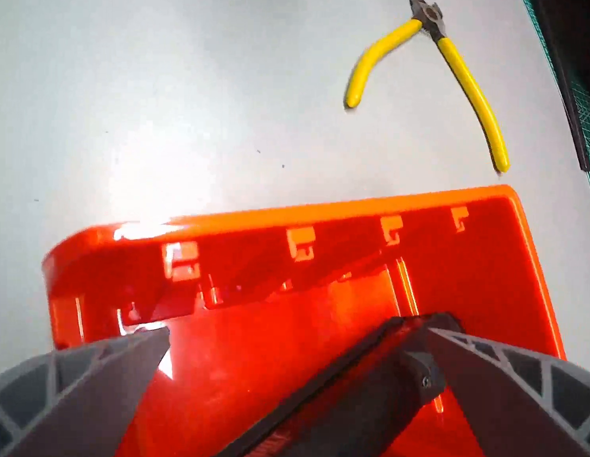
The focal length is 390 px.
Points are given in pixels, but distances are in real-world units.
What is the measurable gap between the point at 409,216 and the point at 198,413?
0.11 m

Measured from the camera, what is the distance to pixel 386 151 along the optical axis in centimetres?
22.3

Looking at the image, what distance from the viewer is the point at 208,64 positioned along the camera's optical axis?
0.19 meters

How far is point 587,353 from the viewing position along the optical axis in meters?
0.26

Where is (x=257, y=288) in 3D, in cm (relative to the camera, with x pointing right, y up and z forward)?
(-1.5, -2.4, 15.1)

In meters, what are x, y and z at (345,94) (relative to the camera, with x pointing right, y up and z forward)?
(0.029, 0.079, 0.222)

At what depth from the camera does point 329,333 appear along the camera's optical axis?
17.4cm

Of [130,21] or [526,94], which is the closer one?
[130,21]

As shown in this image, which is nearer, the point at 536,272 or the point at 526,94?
the point at 536,272

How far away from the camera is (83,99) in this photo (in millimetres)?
158

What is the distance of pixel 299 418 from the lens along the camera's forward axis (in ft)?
0.40

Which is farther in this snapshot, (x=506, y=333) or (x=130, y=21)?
(x=130, y=21)

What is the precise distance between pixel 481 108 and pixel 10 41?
28.8 cm

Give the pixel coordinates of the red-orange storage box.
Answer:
[290,257]

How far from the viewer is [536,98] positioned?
0.33 m

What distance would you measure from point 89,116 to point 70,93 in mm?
14

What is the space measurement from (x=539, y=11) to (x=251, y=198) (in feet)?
1.41

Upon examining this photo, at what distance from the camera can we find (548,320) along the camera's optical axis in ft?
0.46
